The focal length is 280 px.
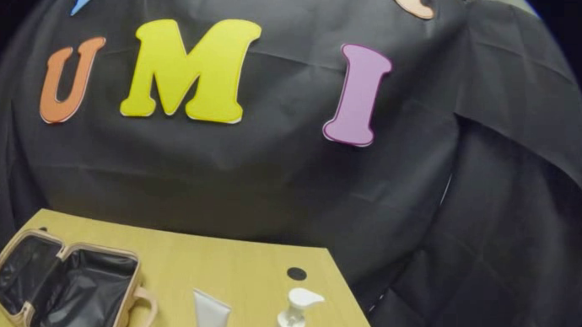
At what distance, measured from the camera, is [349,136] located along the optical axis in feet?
2.26

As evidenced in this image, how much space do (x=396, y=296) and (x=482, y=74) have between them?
1031 mm

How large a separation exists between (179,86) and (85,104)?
10.96 inches

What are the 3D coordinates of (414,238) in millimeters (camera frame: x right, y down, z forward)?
(458, 289, 858)

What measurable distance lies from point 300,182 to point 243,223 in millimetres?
210

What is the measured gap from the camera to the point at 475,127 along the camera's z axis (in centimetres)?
74.4

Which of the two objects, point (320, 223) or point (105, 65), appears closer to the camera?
point (105, 65)

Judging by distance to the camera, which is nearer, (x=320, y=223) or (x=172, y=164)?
(x=172, y=164)

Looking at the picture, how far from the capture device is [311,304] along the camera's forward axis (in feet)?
0.98

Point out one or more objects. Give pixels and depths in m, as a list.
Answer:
- suitcase (66, 298): 0.317 m

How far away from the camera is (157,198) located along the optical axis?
2.141 feet

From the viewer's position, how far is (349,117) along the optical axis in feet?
2.21

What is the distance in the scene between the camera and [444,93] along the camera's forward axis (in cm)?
73.5

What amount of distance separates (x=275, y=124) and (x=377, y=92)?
0.30m

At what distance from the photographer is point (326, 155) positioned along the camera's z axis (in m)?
0.70

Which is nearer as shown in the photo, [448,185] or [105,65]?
[105,65]

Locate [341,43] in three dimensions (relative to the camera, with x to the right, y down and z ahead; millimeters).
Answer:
(130, -369, 627)

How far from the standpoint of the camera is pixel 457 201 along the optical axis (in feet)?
2.52
